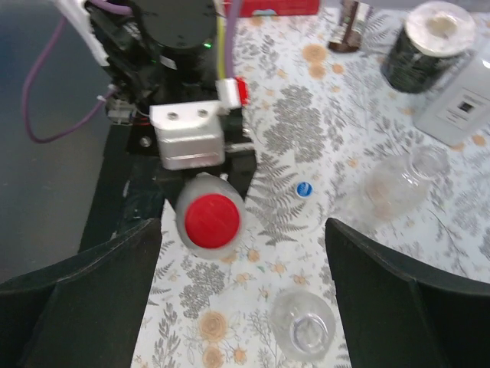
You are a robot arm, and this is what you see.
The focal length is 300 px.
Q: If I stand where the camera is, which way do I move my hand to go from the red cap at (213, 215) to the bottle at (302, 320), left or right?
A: right
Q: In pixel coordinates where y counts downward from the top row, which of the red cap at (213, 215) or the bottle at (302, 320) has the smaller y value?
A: the red cap
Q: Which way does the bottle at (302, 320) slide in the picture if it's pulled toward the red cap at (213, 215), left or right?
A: left
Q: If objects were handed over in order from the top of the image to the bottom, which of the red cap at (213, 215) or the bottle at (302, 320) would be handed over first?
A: the red cap
